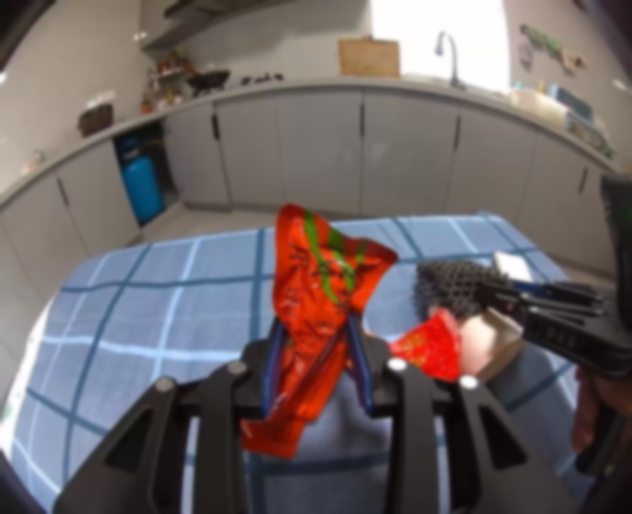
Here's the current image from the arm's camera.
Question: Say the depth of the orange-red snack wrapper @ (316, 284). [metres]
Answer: 0.116

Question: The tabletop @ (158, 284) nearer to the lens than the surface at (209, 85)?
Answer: yes

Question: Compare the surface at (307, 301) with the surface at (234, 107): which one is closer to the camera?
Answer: surface at (307, 301)

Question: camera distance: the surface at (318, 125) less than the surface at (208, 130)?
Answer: yes

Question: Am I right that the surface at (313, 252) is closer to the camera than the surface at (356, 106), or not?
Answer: yes

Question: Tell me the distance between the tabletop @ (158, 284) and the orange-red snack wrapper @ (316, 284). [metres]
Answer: 0.274

